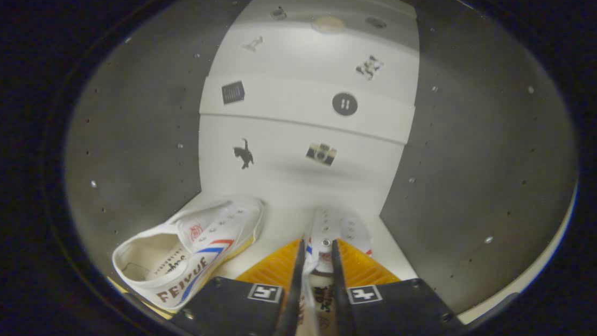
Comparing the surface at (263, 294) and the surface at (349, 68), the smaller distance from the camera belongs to the surface at (263, 294).
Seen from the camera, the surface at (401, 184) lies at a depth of 9.4 inches.
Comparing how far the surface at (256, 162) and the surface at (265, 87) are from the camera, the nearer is the surface at (265, 87).
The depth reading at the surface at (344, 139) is 10.1 inches.
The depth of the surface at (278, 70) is 9.0 inches.
